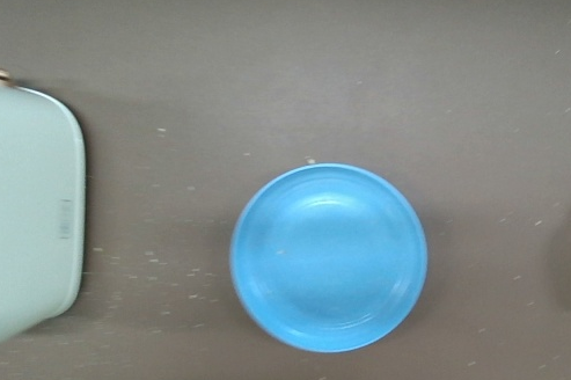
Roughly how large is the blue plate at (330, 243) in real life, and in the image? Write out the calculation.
Actual size: about 19.9 cm
Opposite edges: (231, 257), (426, 257)
Size in pixels = 426 - 231 = 195 px
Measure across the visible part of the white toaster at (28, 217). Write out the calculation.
Actual size: about 21.4 cm
Opposite edges: (28, 89), (28, 327)
Size in pixels = 327 - 89 = 238 px
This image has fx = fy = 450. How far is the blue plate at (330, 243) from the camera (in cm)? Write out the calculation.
Depth = focal length * actual size / size in pixels = 450 * 19.9 / 195 = 45.9 cm
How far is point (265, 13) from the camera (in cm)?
43.7
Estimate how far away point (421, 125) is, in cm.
46.0
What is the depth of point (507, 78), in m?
0.45
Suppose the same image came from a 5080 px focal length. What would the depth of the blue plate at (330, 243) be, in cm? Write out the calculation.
Depth = focal length * actual size / size in pixels = 5080 * 19.9 / 195 = 518.4 cm
